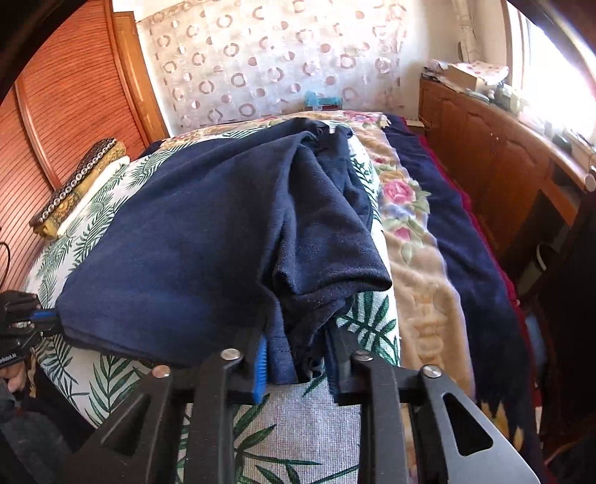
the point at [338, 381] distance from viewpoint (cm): 6.8
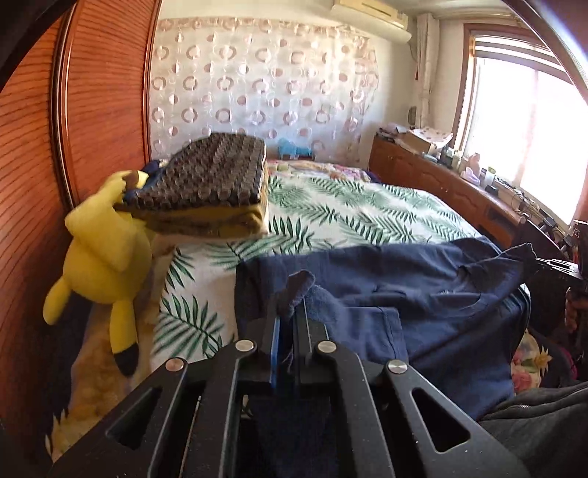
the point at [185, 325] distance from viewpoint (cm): 18.7
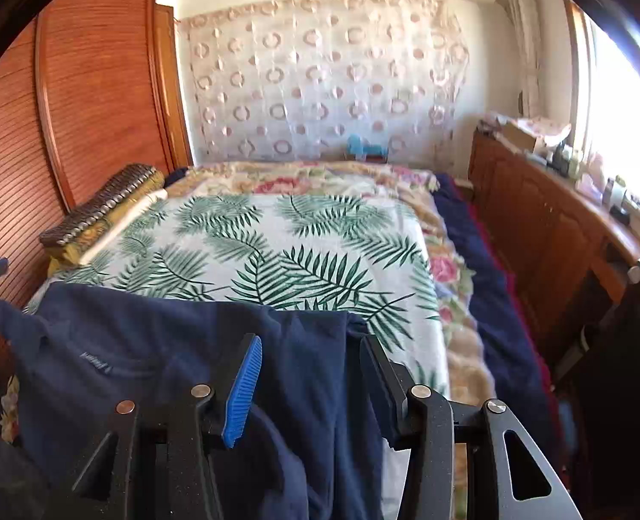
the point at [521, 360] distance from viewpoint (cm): 44.6
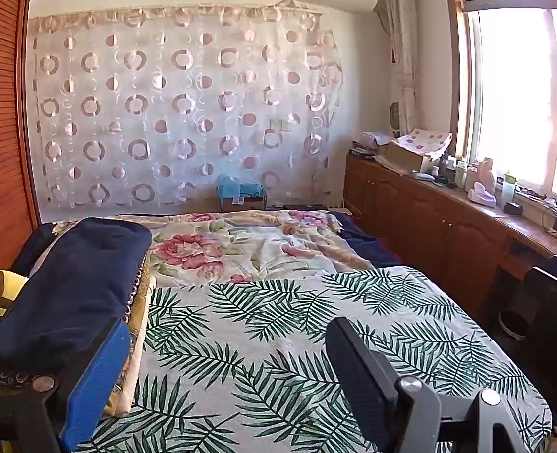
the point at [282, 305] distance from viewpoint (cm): 46.7
